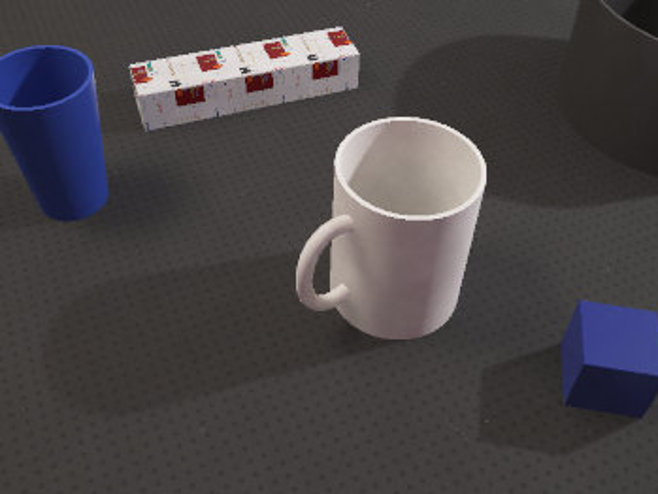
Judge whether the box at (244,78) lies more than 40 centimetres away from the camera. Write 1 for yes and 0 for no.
1
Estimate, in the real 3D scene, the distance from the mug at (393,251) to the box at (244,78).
~26.0 centimetres
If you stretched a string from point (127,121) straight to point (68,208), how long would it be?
~11.9 centimetres
